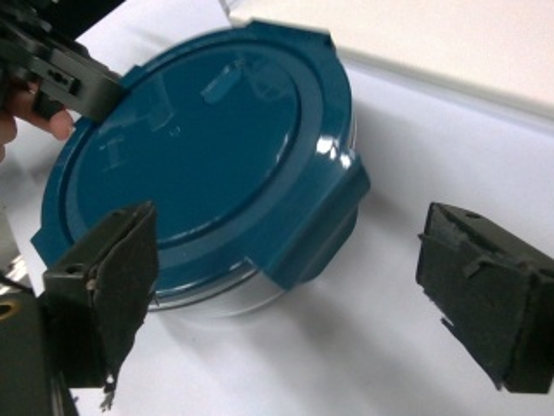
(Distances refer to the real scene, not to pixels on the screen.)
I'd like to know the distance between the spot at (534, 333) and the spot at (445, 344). 8.9 cm
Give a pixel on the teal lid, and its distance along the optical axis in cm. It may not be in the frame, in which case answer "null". (205, 156), 14.6 cm
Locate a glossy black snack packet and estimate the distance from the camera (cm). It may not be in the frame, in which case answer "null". null
